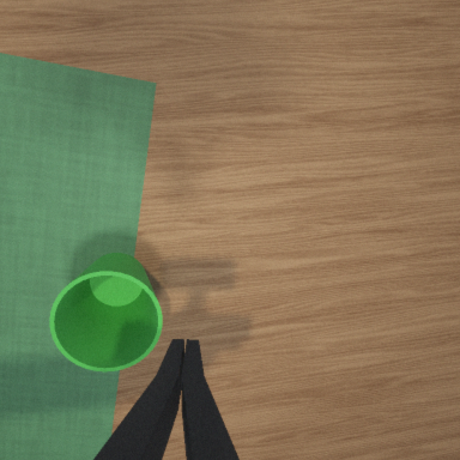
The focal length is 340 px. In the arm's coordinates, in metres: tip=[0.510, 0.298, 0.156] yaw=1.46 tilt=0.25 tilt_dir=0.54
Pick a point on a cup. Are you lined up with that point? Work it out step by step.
Cup: pixel (107, 315)
Where the gripper would land: (163, 231)
Error right in the picture ~ -0.052 m
Error up in the picture ~ -0.069 m
Picture right, in the arm's axes = (cos(yaw), sin(yaw)) = (cos(1.46), sin(1.46)) = (0.111, 0.994)
Picture up, in the arm's axes = (-sin(yaw), cos(yaw)) = (-0.994, 0.111)
Move = error right * picture right + error up * picture up = -0.052 * (0.111, 0.994) + (-0.069) * (-0.994, 0.111) = (0.063, -0.059) m
Goal = tip + move = (0.510, 0.298) + (0.063, -0.059) = (0.573, 0.239) m
Length of the move = sqrt(0.063**2 + (-0.059)**2) = 0.086 m
Lined up (within 0.02 m)? 0.086 >= 0.02, so no
